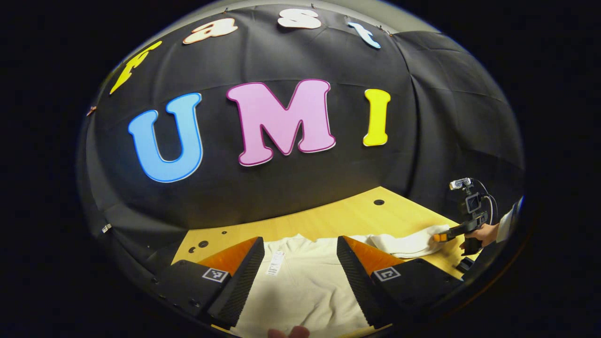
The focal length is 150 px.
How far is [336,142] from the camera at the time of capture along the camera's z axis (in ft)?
1.87

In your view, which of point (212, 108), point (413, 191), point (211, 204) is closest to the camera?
point (212, 108)

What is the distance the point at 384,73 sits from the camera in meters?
0.50

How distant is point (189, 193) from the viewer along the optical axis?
477mm

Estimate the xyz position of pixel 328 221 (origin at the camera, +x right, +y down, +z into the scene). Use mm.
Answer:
(122, 237, 593)

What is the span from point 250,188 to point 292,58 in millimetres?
589

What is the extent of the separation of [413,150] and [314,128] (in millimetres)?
676

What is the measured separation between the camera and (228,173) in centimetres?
49.9

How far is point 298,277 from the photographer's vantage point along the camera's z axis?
330 millimetres

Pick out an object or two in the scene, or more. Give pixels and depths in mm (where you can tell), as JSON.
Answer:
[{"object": "black cloth wall", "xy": [290, 188], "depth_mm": 606}, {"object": "garment", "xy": [300, 286]}, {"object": "small tag", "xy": [275, 263], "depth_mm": 400}, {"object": "sleeve", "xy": [404, 244], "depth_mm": 337}]

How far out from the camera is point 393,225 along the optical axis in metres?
0.46

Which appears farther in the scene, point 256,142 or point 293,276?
point 256,142

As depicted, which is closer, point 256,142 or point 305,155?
point 256,142

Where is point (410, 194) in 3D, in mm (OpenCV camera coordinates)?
(708, 163, 767)

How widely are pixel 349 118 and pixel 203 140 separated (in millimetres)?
551

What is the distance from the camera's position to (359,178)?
689 millimetres

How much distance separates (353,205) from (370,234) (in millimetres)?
221

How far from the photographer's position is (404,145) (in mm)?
689
